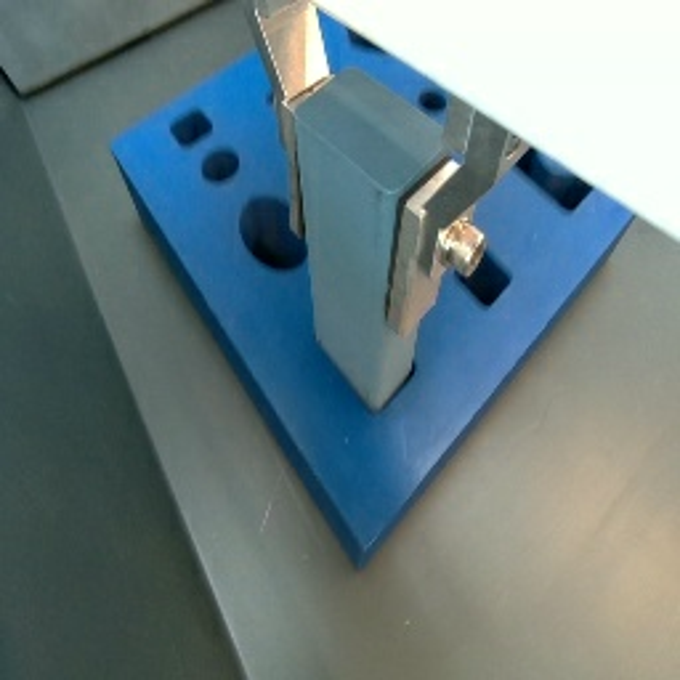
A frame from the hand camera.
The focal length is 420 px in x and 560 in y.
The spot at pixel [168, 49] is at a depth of 369 millimetres.
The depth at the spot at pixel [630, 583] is 196 millimetres.
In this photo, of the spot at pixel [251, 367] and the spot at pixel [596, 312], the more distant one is the spot at pixel [596, 312].
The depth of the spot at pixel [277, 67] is 121 millimetres.
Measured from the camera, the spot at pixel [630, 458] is 220 millimetres away.
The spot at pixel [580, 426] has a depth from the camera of 227 millimetres.
